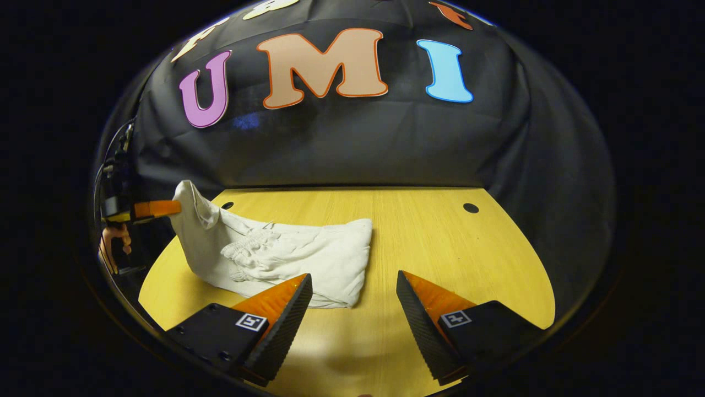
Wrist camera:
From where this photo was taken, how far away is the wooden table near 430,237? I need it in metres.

0.402 m.

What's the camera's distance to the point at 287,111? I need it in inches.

17.5 in.

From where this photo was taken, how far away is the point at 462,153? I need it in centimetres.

49.9 cm.

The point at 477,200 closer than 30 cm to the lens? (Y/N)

N.

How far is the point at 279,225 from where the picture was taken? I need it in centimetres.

45.5 cm.

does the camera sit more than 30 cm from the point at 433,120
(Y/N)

Y.

